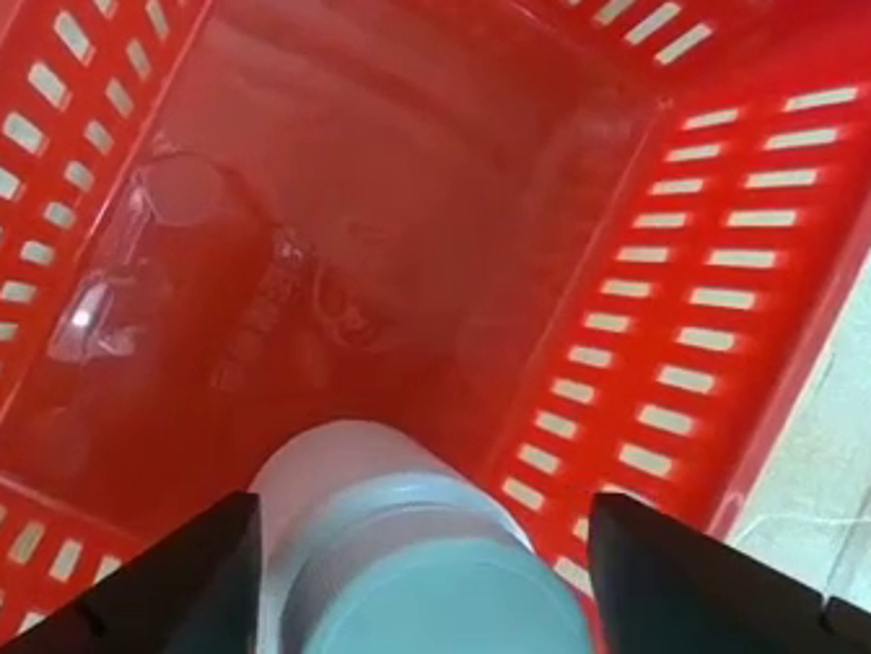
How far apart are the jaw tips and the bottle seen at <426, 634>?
Looks like 1.4 cm.
